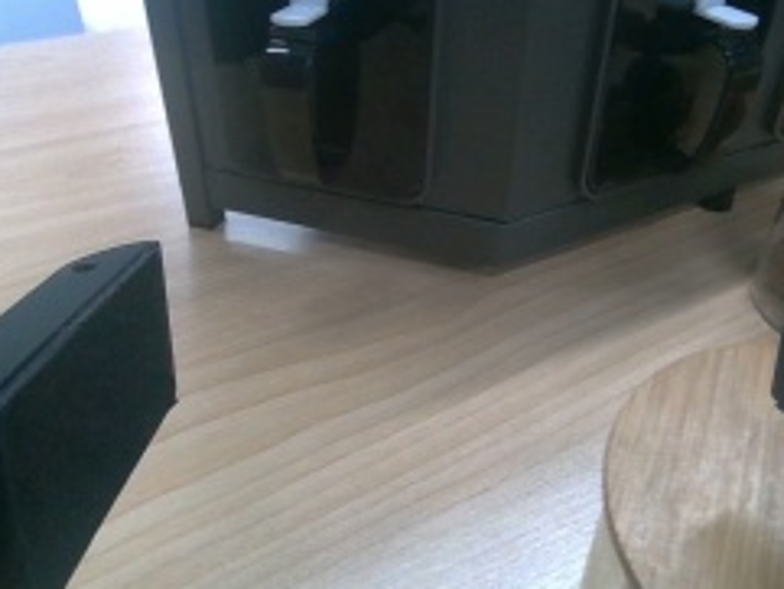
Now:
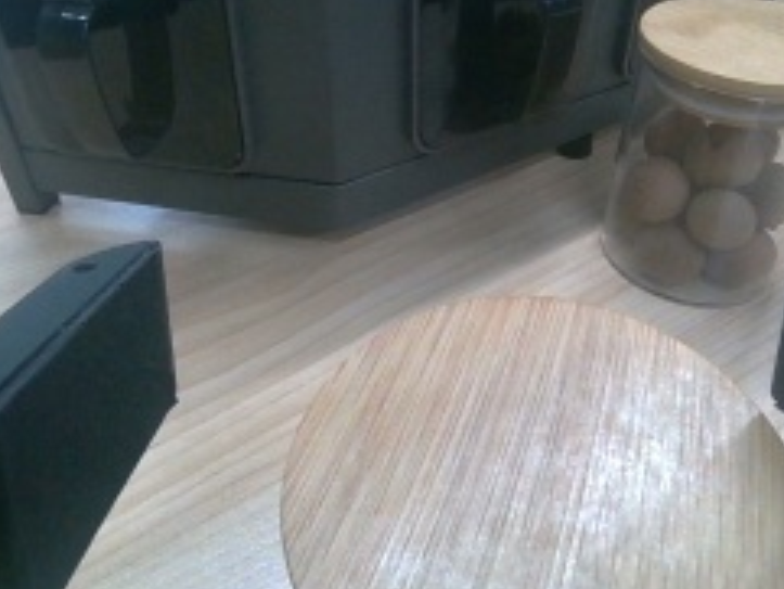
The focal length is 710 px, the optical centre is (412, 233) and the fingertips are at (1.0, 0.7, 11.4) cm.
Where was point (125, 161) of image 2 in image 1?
[312, 186]
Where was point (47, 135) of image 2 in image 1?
[232, 156]
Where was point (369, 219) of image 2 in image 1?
[524, 258]
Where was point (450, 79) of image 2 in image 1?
[614, 129]
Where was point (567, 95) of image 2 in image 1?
[721, 151]
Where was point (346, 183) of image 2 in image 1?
[512, 222]
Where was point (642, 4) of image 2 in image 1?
out of view
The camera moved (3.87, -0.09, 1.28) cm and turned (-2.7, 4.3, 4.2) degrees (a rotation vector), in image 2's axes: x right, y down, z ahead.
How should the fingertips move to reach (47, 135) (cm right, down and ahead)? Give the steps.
Same point in image 1: (232, 156)
Lens distortion: small
With the camera's turn undone = (232, 156) rotated by (2.7, -4.3, -4.2) degrees = (166, 136)
Shift in x = 166 − 47 = 119 px
Pixels from centre = 166 − 412 = -246 px
Depth = (focal length × move right − pixels from centre × move ahead) / shift = (710 × 3.87 − (-246) × 1.28) / 119 = (2747.7 − (-314.88)) / 119 = 3062.58 / 119 = 25.7 cm
Right of the camera = (x − centre x) × depth / focal length = (47 − 412) × 25.7 / 710 = -13.2 cm
Down from the camera = (y − centre y) × depth / focal length = (135 − 233) × 25.7 / 710 = -3.5 cm
Offset = (right, down, depth) − fingertips = (-13.2, -3.5, 25.7) − (1.0, 0.7, 11.4) = (-14.2, -4.2, 14.3) cm
Would the fingertips close on that exact spot? no
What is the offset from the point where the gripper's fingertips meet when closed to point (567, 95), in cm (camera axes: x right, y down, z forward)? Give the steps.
Same point in image 1: (721, 151)
Lens distortion: small
With the camera's turn undone = (721, 151) rotated by (2.7, -4.3, -4.2) degrees = (654, 100)
Shift in x = 654 − 567 = 87 px
Pixels from centre = 654 − 412 = 242 px
Depth = (focal length × move right − pixels from centre × move ahead) / shift = (710 × 3.87 − 242 × 1.28) / 87 = (2747.7 − 309.76) / 87 = 2437.94 / 87 = 28.0 cm
Right of the camera = (x − centre x) × depth / focal length = (567 − 412) × 28.0 / 710 = 6.1 cm
Down from the camera = (y − centre y) × depth / focal length = (95 − 233) × 28.0 / 710 = -5.4 cm
Offset = (right, down, depth) − fingertips = (6.1, -5.4, 28.0) − (1.0, 0.7, 11.4) = (5.1, -6.1, 16.6) cm
Would the fingertips close on that exact spot? no
